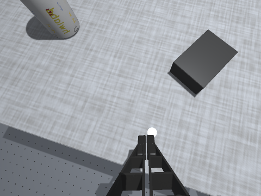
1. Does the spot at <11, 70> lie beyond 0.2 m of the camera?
Yes.
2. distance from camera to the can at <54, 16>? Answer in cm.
About 26.4 cm.
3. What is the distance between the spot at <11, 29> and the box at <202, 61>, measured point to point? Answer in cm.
About 42.3 cm.
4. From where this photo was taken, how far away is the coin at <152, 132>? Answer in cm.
About 24.4 cm.
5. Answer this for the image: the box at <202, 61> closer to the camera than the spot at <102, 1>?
Yes.
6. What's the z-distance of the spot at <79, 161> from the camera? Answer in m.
About 1.093 m.
